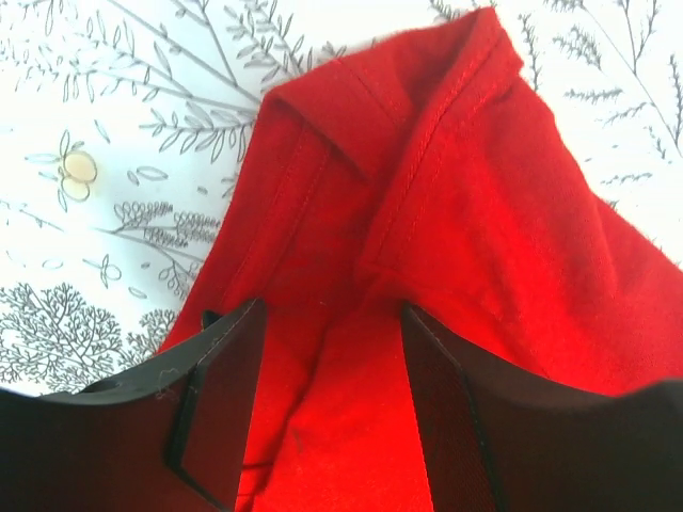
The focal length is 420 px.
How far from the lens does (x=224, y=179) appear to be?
0.433ft

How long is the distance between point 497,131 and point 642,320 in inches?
3.49

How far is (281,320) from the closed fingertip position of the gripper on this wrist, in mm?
18

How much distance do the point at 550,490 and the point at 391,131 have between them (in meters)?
0.098

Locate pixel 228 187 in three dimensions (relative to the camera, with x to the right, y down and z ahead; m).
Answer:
(-0.033, -0.023, 0.133)

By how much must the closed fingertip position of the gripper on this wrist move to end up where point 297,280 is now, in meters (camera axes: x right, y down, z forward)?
(-0.011, -0.011, -0.006)

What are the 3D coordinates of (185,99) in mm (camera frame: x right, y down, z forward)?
(-43, -47, 122)

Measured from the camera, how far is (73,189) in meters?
0.132

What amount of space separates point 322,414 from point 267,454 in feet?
0.107

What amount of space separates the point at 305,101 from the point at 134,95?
0.164 feet

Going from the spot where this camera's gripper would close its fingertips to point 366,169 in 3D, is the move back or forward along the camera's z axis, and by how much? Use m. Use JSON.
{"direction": "back", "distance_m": 0.020}

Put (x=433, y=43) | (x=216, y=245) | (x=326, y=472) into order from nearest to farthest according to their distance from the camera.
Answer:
1. (x=433, y=43)
2. (x=216, y=245)
3. (x=326, y=472)

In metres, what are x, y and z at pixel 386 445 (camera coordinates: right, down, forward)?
(0.022, 0.076, 0.171)

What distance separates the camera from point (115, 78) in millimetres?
119

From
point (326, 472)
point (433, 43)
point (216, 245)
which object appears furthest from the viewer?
point (326, 472)

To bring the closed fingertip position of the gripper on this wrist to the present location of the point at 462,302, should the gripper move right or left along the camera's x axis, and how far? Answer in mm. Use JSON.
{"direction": "right", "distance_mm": 46}

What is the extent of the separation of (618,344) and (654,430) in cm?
13.8

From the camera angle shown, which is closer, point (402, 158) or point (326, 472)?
point (402, 158)

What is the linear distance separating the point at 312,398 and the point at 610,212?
0.408ft

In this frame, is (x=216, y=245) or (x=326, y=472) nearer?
(x=216, y=245)

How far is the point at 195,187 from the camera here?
133 millimetres

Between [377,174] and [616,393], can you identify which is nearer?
[377,174]

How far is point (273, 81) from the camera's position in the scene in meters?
0.121

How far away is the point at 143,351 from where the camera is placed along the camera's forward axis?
15.8cm

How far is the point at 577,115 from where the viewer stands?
127mm

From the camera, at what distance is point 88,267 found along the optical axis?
0.143 meters

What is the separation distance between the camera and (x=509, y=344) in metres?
0.151
